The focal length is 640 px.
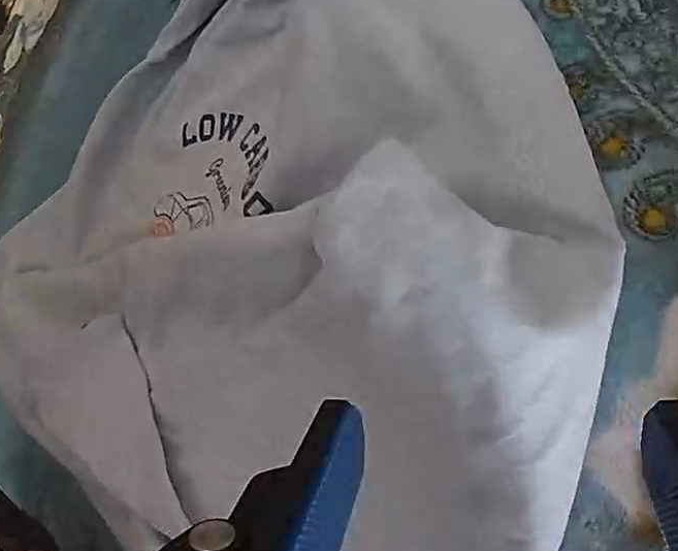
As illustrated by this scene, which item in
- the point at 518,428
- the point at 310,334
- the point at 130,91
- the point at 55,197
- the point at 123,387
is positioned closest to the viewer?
the point at 518,428

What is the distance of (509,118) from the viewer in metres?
0.177

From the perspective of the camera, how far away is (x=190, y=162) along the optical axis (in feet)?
1.047

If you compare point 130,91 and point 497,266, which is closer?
point 497,266

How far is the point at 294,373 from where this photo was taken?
232mm

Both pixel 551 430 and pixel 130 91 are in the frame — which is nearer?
pixel 551 430

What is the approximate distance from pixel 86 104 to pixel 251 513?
44.1cm

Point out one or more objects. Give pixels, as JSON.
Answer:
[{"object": "light blue T-shirt", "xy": [347, 122]}]

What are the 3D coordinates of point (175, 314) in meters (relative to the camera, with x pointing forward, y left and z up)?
(0.284, 0.075, -0.018)

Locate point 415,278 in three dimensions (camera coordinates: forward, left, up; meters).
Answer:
(0.149, -0.018, -0.001)

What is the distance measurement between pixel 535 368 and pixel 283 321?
0.377 ft

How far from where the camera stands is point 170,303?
11.23 inches

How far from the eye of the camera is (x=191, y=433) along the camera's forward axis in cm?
26.9

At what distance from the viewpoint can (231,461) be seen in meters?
0.248

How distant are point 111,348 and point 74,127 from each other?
227 millimetres

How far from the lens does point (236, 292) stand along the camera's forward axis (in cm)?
25.3

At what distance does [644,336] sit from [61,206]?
0.387 metres

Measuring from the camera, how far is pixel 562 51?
194mm
